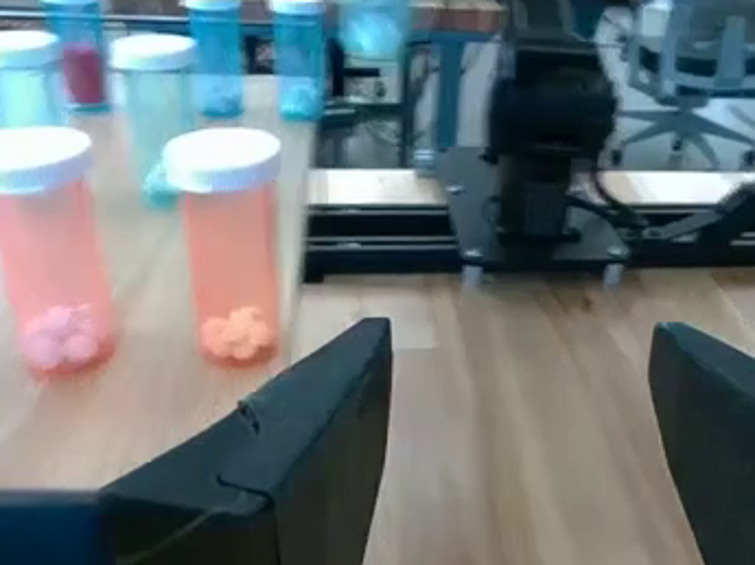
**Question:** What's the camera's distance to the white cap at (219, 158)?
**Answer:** 168 mm

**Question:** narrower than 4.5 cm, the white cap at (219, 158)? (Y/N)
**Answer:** Y

